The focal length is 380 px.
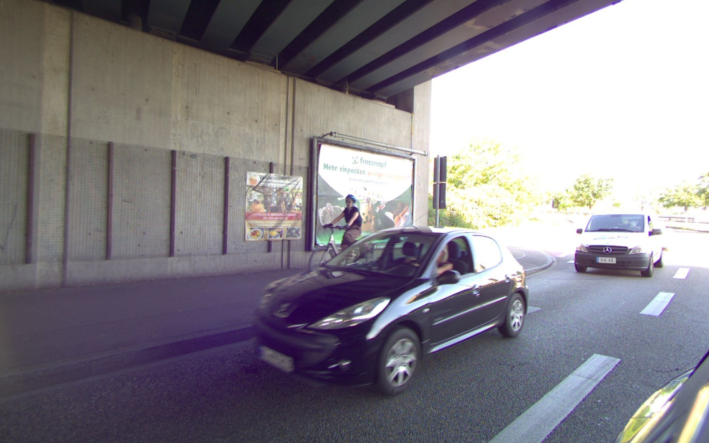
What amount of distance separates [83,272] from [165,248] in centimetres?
134

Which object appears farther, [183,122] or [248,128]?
[248,128]

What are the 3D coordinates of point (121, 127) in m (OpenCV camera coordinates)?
(-4.18, -1.62, 6.76)

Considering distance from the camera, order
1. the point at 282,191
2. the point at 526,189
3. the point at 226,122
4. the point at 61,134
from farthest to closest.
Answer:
the point at 526,189 > the point at 282,191 > the point at 226,122 > the point at 61,134

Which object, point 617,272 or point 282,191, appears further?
point 617,272

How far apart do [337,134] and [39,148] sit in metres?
5.67

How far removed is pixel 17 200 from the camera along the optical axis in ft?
19.3

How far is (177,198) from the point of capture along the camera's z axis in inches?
292

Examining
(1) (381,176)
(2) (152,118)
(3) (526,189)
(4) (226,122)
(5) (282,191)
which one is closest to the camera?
(2) (152,118)

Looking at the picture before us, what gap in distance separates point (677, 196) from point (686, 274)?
197ft

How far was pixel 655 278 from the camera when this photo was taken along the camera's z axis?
10295 millimetres

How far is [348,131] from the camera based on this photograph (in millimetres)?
10203

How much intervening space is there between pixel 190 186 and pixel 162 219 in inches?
31.6

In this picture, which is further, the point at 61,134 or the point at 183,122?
the point at 183,122

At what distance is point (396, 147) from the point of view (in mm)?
10557

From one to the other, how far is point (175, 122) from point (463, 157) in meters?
58.1

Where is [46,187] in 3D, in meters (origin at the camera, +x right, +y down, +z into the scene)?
(-5.02, -0.54, 6.13)

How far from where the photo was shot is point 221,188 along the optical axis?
798 centimetres

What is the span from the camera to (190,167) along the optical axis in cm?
755

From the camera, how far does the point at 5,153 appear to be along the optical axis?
227 inches

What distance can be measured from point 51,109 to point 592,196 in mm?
57768

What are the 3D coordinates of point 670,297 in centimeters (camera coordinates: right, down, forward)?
(617, 143, 755)

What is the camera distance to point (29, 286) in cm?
600
